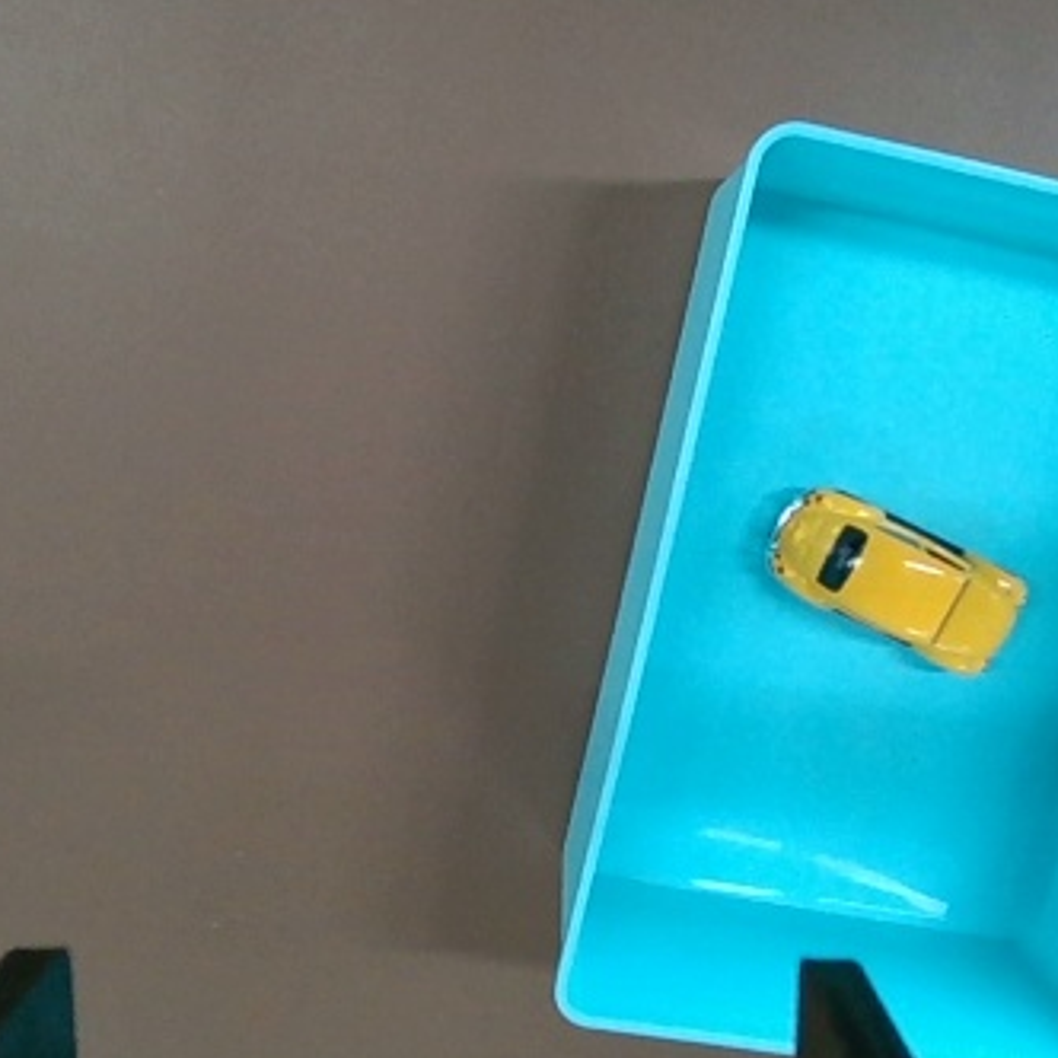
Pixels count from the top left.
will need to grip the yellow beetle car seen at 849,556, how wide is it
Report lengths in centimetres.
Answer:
4.3 centimetres
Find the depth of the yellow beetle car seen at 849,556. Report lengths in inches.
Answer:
18.9 inches
